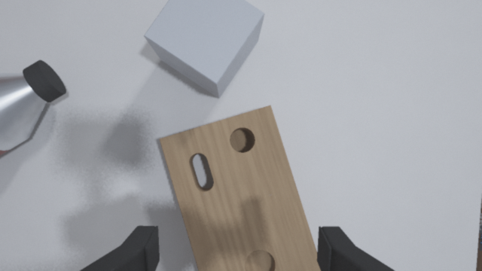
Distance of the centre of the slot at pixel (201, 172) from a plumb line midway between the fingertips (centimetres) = 4 centimetres
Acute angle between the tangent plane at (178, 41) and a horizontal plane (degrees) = 0 deg
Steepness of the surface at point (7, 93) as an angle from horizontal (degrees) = 31 deg
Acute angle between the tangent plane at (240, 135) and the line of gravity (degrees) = 90 deg
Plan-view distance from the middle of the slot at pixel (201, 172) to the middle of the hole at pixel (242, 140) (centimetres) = 4 centimetres
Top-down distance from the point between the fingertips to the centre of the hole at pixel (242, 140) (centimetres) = 5 centimetres
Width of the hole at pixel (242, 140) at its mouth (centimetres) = 2 centimetres
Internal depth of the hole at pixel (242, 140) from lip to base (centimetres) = 2 centimetres
